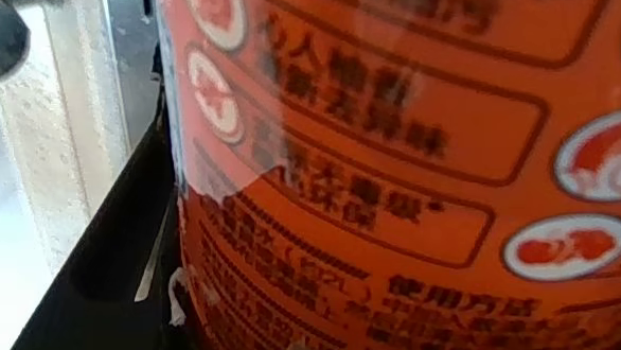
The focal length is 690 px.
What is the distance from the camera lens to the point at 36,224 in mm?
582

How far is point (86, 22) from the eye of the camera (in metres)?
0.40

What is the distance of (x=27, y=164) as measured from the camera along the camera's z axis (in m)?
0.54

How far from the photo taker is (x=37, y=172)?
550mm

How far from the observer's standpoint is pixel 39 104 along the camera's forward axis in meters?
0.52

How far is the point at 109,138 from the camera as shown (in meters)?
0.46

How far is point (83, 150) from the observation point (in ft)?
1.78

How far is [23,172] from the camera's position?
0.55 m
